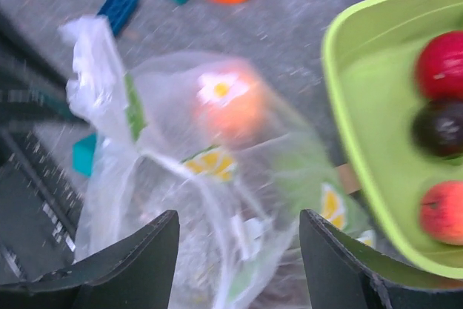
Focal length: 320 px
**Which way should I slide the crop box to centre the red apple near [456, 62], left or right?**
right

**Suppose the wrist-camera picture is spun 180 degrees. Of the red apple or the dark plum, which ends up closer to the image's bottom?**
the red apple

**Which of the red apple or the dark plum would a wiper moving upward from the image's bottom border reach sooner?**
the dark plum

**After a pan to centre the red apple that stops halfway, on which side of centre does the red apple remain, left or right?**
right

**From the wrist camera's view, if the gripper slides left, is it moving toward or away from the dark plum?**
away from

